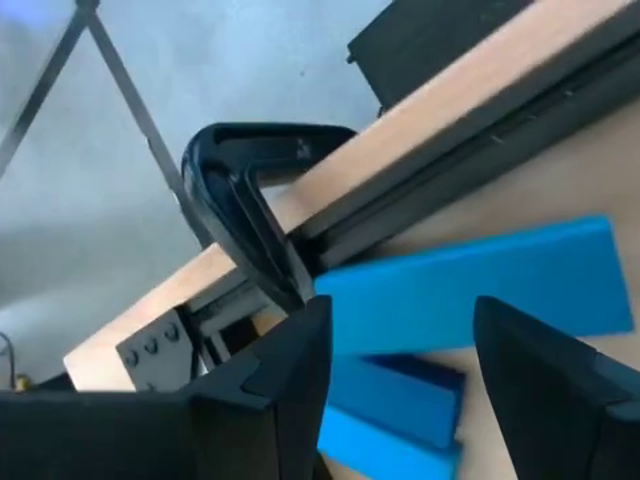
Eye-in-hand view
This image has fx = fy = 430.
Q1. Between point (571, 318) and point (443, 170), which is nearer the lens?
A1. point (571, 318)

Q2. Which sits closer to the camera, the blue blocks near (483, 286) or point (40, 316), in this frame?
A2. blue blocks near (483, 286)

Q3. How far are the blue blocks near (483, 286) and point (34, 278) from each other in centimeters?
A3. 247.6

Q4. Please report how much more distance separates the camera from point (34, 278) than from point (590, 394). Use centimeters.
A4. 209.1

